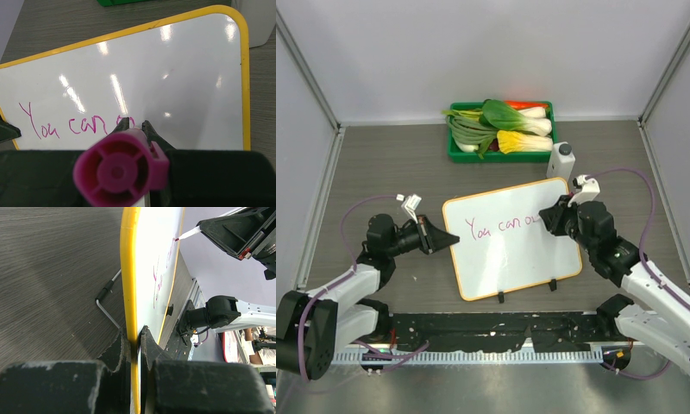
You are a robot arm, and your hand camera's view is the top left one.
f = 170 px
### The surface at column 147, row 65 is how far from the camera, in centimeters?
It's roughly 16 cm from the lens.

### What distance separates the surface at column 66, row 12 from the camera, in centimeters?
Roughly 51 cm.

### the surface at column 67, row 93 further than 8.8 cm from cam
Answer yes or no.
yes

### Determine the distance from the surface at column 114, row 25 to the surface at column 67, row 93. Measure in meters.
My estimate is 0.27 m.

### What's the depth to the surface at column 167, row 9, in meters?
Close to 0.36 m.

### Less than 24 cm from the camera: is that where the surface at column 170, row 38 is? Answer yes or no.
yes

